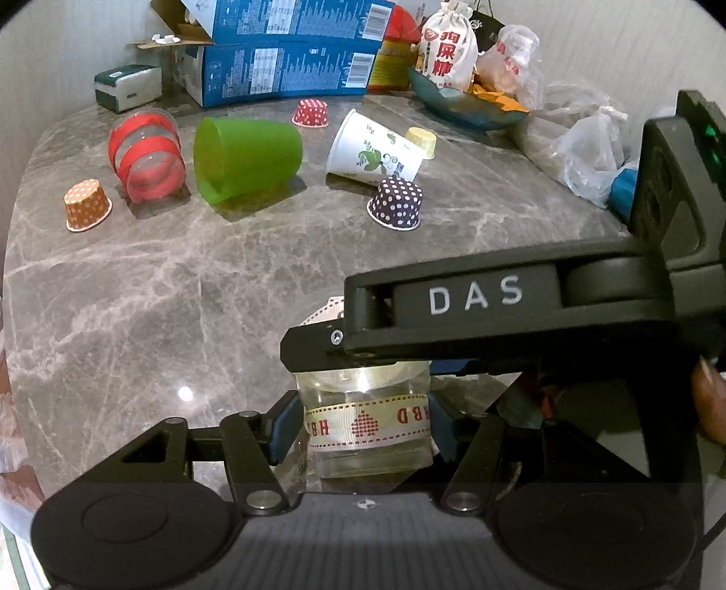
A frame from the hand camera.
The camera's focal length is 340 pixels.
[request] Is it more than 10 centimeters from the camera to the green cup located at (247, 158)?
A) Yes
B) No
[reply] A
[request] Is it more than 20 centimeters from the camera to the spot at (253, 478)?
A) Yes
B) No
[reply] B
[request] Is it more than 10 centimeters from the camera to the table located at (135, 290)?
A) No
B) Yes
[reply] B
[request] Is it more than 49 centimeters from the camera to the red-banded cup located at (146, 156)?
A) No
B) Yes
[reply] A
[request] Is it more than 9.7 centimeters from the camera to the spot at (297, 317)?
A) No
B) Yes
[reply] B
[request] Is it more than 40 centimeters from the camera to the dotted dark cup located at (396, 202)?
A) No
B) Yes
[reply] A
